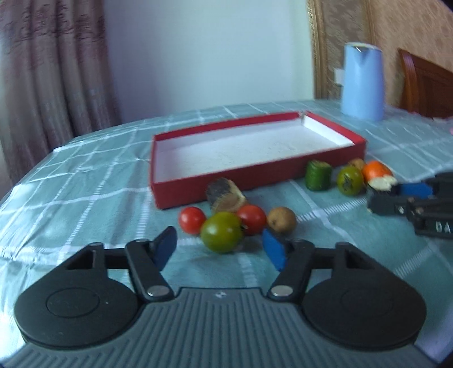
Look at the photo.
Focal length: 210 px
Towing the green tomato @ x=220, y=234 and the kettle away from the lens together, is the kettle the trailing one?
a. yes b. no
b
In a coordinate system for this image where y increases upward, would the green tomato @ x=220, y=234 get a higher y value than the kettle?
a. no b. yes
a
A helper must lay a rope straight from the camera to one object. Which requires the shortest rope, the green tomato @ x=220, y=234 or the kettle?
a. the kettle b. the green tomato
b
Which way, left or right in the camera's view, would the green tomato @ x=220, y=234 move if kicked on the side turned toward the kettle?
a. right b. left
b
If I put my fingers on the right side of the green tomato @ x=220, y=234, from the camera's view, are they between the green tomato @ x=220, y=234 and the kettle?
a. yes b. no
a
